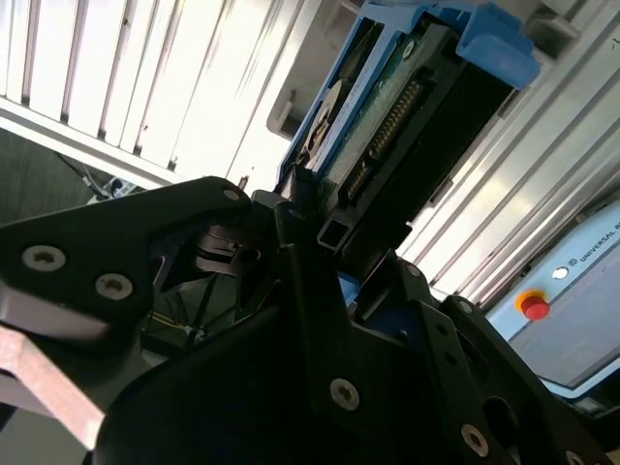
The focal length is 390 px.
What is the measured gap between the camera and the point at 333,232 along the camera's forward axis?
0.378 feet

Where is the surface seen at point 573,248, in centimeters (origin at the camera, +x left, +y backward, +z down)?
(-30.1, -43.3, 2.0)

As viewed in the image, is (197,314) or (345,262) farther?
(197,314)

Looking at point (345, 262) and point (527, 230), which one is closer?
point (345, 262)

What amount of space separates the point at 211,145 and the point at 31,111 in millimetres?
191

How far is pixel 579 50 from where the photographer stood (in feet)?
1.178

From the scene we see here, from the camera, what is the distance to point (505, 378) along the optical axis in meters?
0.099

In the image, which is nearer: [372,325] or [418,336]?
[418,336]

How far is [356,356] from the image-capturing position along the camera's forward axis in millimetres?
74

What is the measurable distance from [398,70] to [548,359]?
57.6 cm

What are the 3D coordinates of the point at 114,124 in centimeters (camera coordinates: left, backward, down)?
(20.8, -41.1, -11.5)

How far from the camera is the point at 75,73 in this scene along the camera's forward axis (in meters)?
0.385

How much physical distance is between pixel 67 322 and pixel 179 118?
38.3cm

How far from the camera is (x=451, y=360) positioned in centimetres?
8.6

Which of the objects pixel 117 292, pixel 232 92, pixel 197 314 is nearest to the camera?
pixel 117 292

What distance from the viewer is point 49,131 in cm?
41.5

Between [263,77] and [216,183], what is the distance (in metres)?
0.305

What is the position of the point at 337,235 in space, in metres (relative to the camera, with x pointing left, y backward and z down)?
(-0.009, -0.116, 0.002)

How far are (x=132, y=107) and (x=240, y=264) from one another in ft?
1.189

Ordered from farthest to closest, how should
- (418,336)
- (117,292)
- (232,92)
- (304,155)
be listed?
(232,92) → (304,155) → (418,336) → (117,292)

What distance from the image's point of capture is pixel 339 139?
0.460 feet

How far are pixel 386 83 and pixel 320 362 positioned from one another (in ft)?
0.285

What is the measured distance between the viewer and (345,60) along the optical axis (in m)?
0.189
